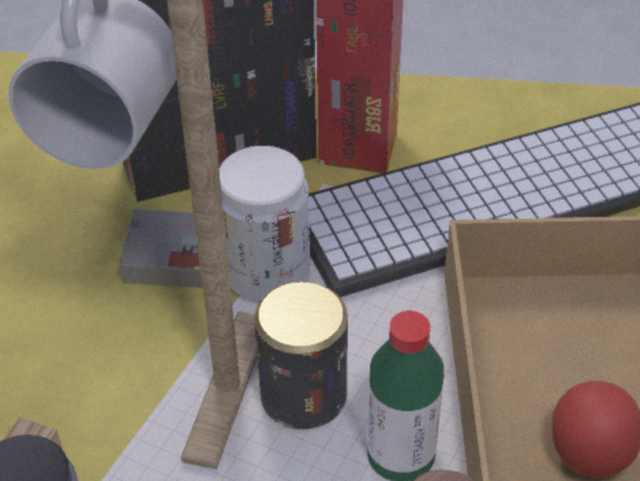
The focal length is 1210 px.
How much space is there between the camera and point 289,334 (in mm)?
944

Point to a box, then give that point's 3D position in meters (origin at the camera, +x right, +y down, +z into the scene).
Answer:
[161,250], at (-0.145, 0.010, 1.125)

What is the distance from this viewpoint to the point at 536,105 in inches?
51.45

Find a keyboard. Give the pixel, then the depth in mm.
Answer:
[504,183], 1197 mm

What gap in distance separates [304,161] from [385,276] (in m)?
0.19

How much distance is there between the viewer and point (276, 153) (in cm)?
106.6

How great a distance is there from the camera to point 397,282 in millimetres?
1129

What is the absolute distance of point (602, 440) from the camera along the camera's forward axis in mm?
921

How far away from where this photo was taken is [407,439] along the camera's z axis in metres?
0.93

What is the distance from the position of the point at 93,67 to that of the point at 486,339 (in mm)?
465

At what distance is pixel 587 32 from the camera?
2.48 m

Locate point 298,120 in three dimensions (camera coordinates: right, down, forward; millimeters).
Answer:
(-21, -118, 1206)

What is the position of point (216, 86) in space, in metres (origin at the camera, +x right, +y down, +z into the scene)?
(-0.096, -0.143, 1.142)

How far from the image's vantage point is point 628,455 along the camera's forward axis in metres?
0.93

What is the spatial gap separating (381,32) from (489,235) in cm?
21.0

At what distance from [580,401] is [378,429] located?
0.16 m
